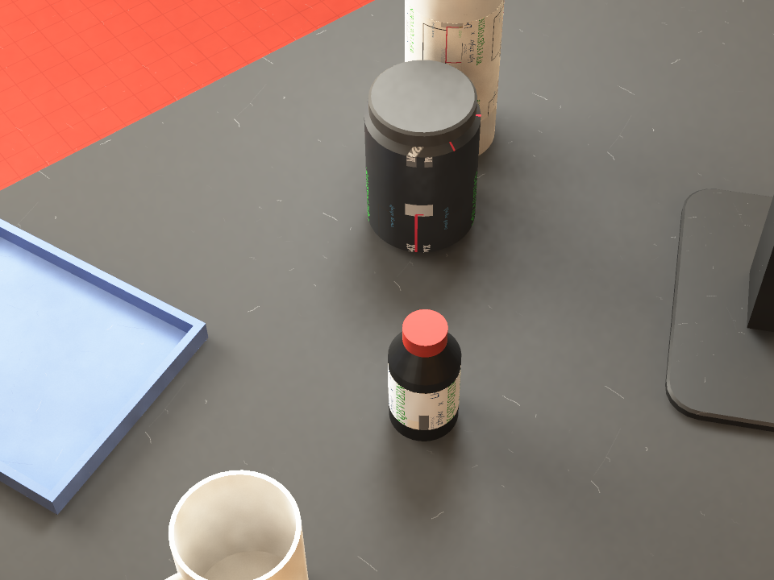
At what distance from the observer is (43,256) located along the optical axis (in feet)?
3.511

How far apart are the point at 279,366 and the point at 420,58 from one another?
0.262m

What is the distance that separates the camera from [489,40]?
3.431 ft

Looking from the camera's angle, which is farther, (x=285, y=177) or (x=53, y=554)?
(x=285, y=177)

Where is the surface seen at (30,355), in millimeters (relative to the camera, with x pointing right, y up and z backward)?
(-264, -49, -1017)

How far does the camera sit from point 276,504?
33.50 inches

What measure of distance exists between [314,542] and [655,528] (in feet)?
0.755

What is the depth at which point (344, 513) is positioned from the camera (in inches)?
36.84

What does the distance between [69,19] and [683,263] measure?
1510 millimetres

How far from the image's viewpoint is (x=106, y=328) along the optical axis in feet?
3.384

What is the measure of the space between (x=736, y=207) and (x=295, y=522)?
1.538 feet

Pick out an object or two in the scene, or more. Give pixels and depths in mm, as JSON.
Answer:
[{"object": "jar", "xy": [422, 155], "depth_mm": 986}]

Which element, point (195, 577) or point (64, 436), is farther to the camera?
point (64, 436)

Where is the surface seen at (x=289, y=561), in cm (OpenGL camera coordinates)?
(-5.7, -15.8, -80.1)

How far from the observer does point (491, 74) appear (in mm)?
1078

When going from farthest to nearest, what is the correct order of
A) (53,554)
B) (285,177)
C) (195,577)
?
(285,177) → (53,554) → (195,577)

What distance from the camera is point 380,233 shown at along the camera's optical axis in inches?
42.27

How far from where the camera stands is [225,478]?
838mm
